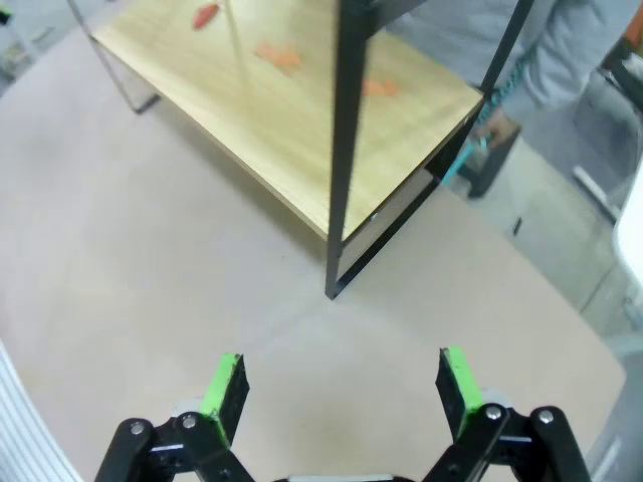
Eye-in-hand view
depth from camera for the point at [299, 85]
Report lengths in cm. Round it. Around 29cm.
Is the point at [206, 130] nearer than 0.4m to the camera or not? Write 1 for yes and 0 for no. 1
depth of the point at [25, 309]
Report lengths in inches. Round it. Around 15in.
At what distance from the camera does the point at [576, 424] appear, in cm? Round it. About 34cm.
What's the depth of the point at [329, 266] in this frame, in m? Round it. 0.28m, roughly.
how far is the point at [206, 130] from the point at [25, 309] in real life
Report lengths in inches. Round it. Around 15in, point to point.
